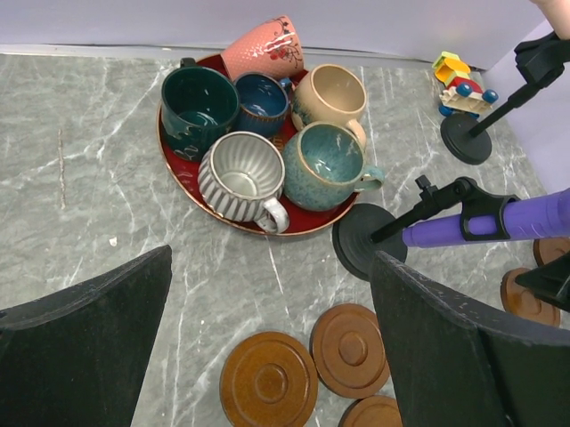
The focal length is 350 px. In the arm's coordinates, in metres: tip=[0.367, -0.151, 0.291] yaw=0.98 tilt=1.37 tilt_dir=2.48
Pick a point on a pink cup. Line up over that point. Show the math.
Pink cup: at (268, 51)
Going straight down, the gripper lands at: (196, 339)
Gap right in the picture ≈ 0.040 m
Gap up in the picture ≈ 0.359 m
Picture right, in the arm's axes = (cos(yaw), sin(yaw)) = (cos(0.98), sin(0.98)) = (0.557, 0.830)
Picture up, in the arm's axes = (-sin(yaw), cos(yaw)) = (-0.830, 0.557)
Move = gap right × picture right + gap up × picture up = 0.040 × (0.557, 0.830) + 0.359 × (-0.830, 0.557) = (-0.276, 0.233) m
New position = tip + move = (0.367, -0.151) + (-0.276, 0.233) = (0.091, 0.082) m
Distance to move = √((-0.276)² + 0.233²) = 0.361 m
Lined up before moving (within 0.02 m)? 0.361 ≥ 0.02, so no
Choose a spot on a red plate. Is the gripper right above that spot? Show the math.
Red plate: at (305, 221)
Going straight down, the gripper lands at: (196, 339)
Gap right in the picture ≈ 0.124 m
Gap up in the picture ≈ 0.155 m
Picture right, in the arm's axes = (cos(yaw), sin(yaw)) = (cos(0.98), sin(0.98)) = (0.557, 0.830)
Picture up, in the arm's axes = (-sin(yaw), cos(yaw)) = (-0.830, 0.557)
Move = gap right × picture right + gap up × picture up = 0.124 × (0.557, 0.830) + 0.155 × (-0.830, 0.557) = (-0.060, 0.189) m
New position = tip + move = (0.367, -0.151) + (-0.060, 0.189) = (0.307, 0.038) m
Distance to move = √((-0.060)² + 0.189²) = 0.198 m
Lined up (within 0.02 m)? 0.198 ≥ 0.02, so no
